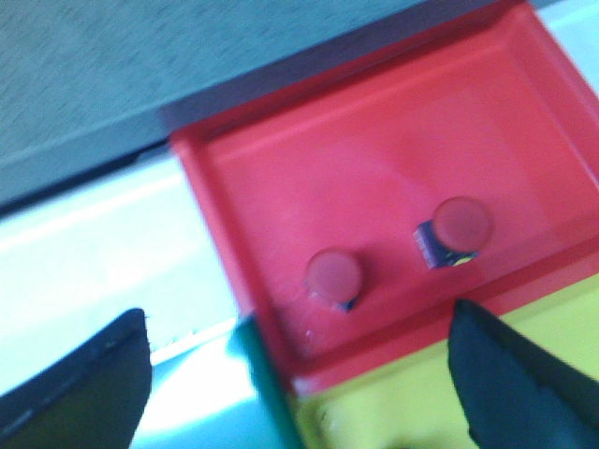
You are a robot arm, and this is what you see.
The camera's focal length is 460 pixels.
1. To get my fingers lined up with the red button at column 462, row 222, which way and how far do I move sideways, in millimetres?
About 103 millimetres to the right, I think.
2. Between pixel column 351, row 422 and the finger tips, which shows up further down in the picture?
Pixel column 351, row 422 is further down in the picture.
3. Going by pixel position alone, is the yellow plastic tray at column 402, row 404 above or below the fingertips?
In the 2D image, the yellow plastic tray at column 402, row 404 is below the fingertips.
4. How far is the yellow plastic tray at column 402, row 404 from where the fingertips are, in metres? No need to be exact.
0.27 metres away.
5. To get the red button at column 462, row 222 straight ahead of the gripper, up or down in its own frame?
Shift down.
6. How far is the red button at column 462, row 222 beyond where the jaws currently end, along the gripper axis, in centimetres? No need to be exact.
Looks like 18 centimetres.
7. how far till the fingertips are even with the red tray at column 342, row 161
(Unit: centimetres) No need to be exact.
Looks like 29 centimetres.
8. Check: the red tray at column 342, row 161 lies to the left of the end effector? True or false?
false
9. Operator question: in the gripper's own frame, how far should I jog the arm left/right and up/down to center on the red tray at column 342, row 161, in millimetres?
Go 35 millimetres to the right and 27 millimetres down.
